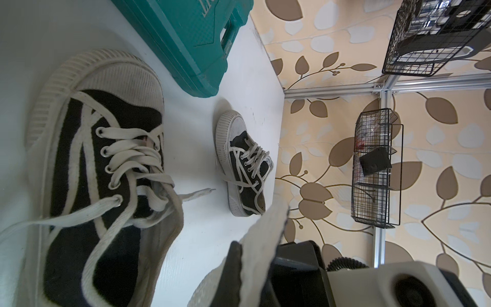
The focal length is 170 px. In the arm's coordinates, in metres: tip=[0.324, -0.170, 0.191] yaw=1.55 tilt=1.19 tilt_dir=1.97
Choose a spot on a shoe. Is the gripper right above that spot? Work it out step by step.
Shoe: at (246, 163)
Where the gripper would land: (82, 203)
Error right in the picture: about 0.237 m
Error up in the picture: about 0.010 m
Picture right, in the arm's axes = (cos(yaw), sin(yaw)) = (cos(1.55), sin(1.55)) = (0.021, 1.000)
Picture up, in the arm's axes = (-sin(yaw), cos(yaw)) = (-1.000, 0.021)
Move = error right * picture right + error up * picture up = 0.237 * (0.021, 1.000) + 0.010 * (-1.000, 0.021) = (-0.005, 0.237) m
Goal = tip + move = (0.324, -0.170) + (-0.005, 0.237) = (0.319, 0.067) m
Distance to move = sqrt((-0.005)^2 + 0.237^2) = 0.237 m
Lined up (within 0.02 m)? 0.237 >= 0.02, so no
